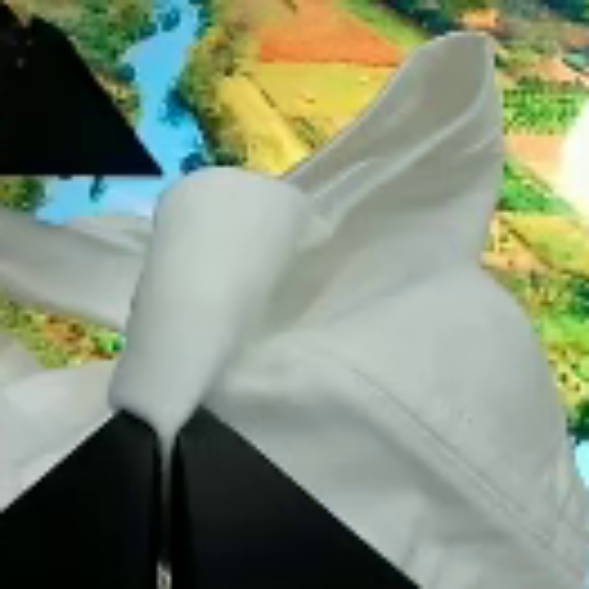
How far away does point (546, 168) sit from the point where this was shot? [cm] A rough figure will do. Around 49 cm.
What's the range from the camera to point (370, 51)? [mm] Looks like 513 mm.
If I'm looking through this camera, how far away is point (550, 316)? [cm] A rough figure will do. Point (550, 316) sits about 47 cm away.
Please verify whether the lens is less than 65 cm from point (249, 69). yes
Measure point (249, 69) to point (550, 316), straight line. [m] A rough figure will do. The distance is about 0.19 m.
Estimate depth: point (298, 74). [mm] I'd estimate 516 mm.
